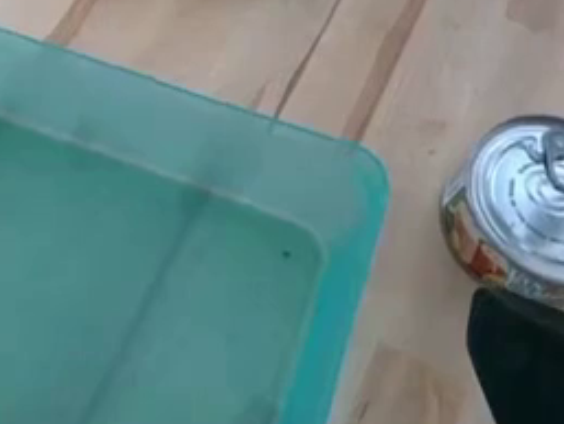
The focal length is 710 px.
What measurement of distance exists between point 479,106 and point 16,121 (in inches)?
9.66

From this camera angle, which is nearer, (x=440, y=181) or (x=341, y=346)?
(x=341, y=346)

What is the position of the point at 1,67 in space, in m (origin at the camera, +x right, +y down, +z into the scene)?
(-0.132, -0.068, 0.316)

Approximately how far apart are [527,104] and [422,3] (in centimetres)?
8.2

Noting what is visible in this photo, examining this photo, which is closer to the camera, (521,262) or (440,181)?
(521,262)

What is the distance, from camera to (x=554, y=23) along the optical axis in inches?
17.20

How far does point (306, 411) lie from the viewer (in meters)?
0.28

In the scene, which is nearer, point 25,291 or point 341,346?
point 341,346

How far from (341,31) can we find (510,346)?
1.071ft

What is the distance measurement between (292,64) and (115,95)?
116 mm

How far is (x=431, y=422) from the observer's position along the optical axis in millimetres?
324

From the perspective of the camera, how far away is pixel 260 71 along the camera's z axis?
0.39 meters

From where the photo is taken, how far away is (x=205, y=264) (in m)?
0.33

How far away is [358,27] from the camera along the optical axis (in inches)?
16.18

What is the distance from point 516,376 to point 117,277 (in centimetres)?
24.6

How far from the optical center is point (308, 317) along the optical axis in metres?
0.33

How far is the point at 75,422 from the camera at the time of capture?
0.29 metres

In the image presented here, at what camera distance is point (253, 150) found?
323mm

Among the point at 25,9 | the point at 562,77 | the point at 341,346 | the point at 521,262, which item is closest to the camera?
the point at 341,346

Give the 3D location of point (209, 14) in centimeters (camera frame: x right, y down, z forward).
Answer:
(-4.1, -11.1, 39.6)

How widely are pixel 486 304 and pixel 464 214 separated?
0.781ft

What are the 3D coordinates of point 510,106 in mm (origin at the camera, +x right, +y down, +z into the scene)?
(120, -57, 406)

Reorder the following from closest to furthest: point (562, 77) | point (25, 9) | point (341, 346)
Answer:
point (341, 346) < point (25, 9) < point (562, 77)
